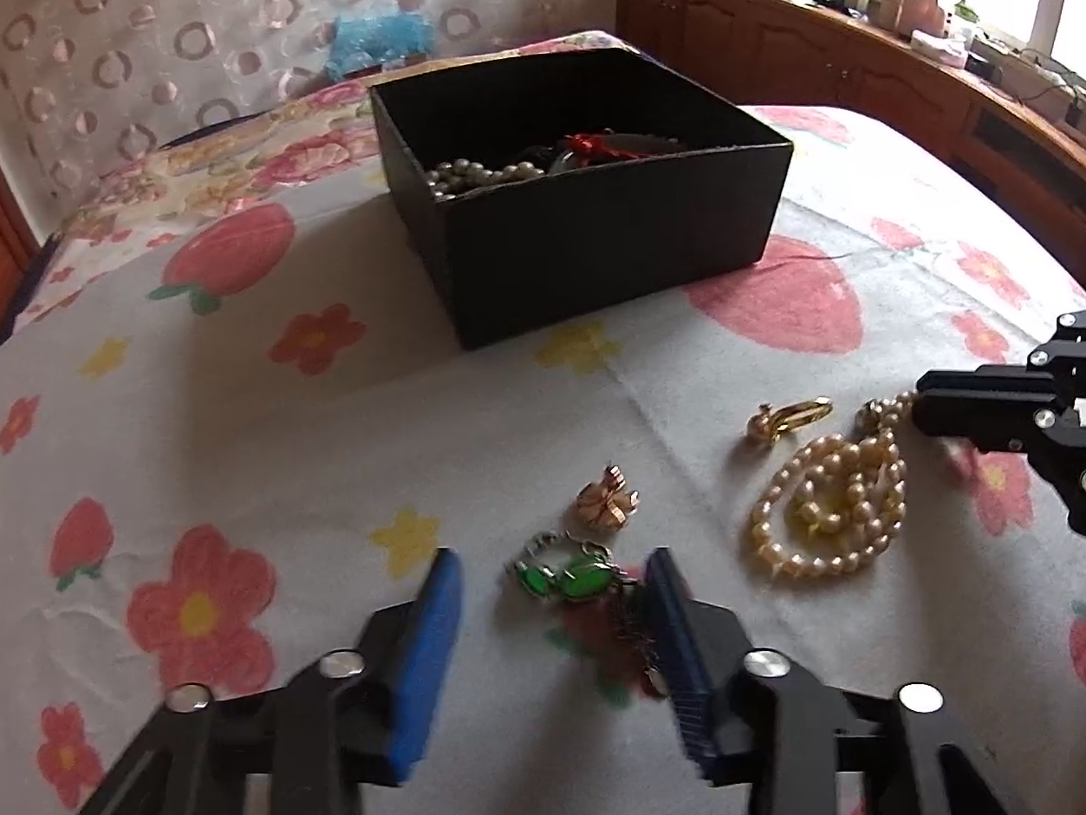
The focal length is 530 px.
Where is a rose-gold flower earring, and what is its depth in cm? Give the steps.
Position in the image: (606, 505)
Opposite edges: (586, 523), (627, 485)
Apparent size = √((627 − 586)² + (523 − 485)²) = 56 px
True size ≈ 1.5 cm
Depth = focal length × true size ÷ apparent size = 530 × 1.5 ÷ 56 = 14.2 cm
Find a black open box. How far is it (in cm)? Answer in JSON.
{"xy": [600, 257], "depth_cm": 16.1}
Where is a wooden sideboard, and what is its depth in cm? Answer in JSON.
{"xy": [946, 101], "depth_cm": 79.2}
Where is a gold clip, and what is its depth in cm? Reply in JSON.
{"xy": [786, 420], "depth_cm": 14.6}
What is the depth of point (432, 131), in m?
0.210
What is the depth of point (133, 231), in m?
0.692
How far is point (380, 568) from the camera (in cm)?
12.8
